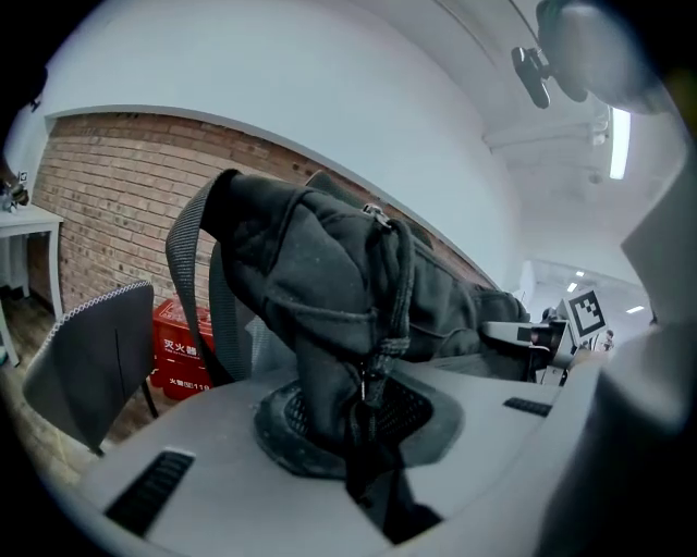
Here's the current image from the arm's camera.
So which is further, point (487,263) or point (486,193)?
Point (487,263) is further.
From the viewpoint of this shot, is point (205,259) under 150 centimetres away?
yes
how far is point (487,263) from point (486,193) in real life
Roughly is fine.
They're about 77 centimetres apart.
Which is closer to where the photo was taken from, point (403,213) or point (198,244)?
Closer: point (198,244)
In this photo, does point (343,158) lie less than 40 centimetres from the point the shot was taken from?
no
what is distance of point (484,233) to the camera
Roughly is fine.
135 centimetres, roughly.
